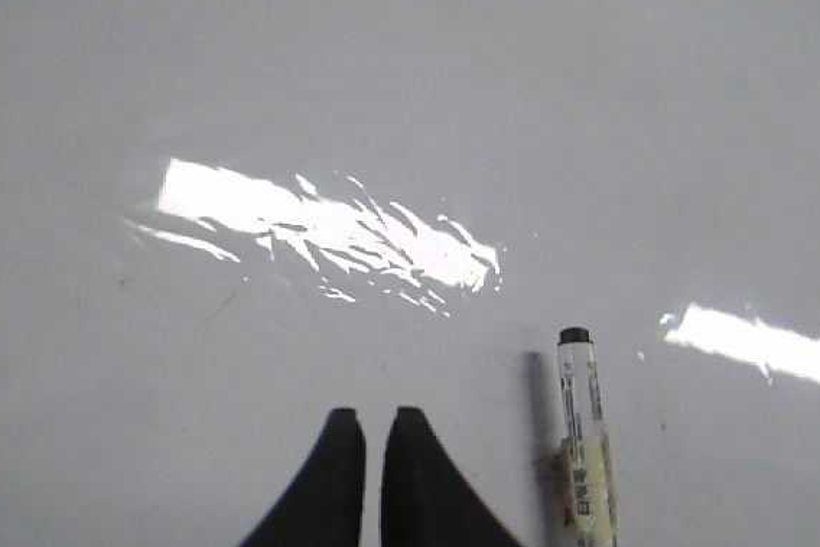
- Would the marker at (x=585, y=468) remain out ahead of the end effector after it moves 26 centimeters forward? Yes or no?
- no
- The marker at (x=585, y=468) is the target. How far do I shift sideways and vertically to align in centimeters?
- right 9.2 centimeters, down 12.2 centimeters
